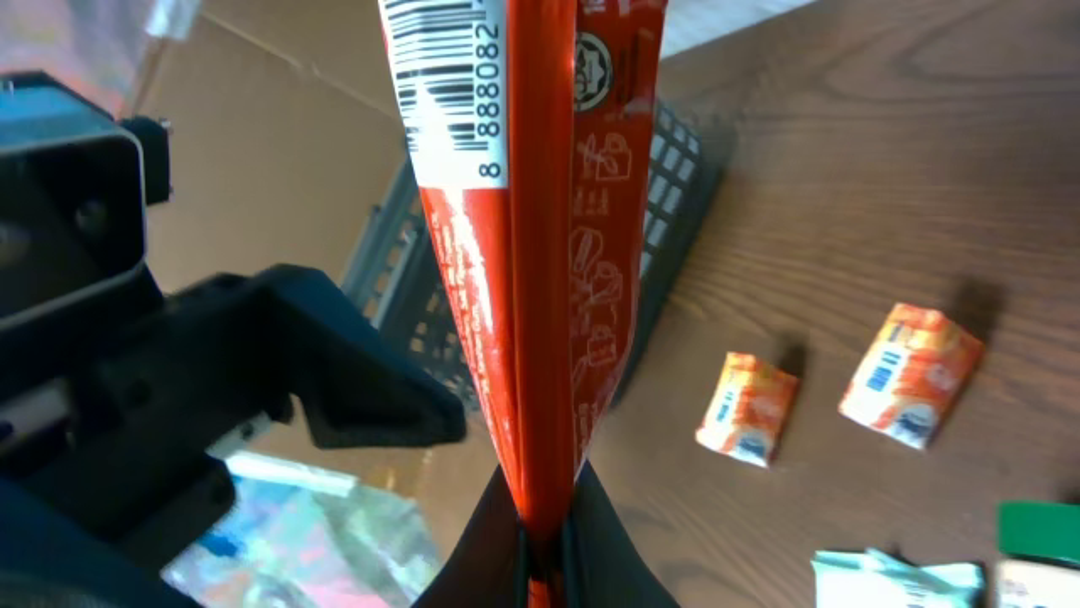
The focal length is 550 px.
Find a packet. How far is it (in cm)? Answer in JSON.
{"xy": [923, 353], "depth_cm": 30.4}
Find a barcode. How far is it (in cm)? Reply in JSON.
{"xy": [444, 32], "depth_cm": 6.1}
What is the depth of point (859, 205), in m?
0.428
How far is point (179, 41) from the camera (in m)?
0.771
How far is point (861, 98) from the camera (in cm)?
46.6
